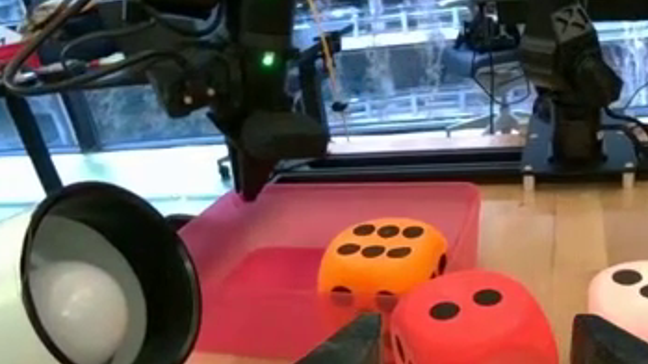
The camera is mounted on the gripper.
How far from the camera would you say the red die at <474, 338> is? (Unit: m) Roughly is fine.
0.34 meters
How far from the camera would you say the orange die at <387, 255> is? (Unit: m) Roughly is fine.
0.45 meters
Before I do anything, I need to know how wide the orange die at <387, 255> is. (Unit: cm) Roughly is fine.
10 centimeters
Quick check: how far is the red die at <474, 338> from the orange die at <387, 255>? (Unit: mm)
131 millimeters
